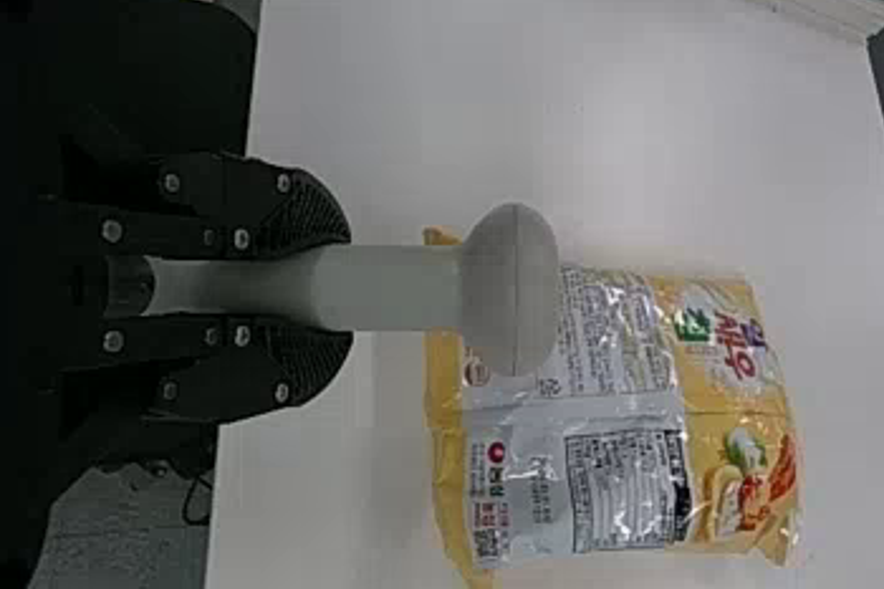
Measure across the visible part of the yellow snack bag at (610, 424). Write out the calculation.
Real span ≈ 14.2 cm
Endpoints: (598, 271), (621, 551)
Apparent span = sqrt((621 - 598)^2 + (551 - 271)^2) = 281 px
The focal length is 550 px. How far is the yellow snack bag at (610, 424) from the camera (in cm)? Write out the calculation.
Distance from the camera = focal length * real span / apparent span = 550 * 14.2 / 281 = 27.8 cm
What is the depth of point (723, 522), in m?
0.282
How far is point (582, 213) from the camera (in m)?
0.383
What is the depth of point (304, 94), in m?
0.323
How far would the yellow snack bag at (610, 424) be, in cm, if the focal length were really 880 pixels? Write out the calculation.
Distance from the camera = focal length * real span / apparent span = 880 * 14.2 / 281 = 44.5 cm
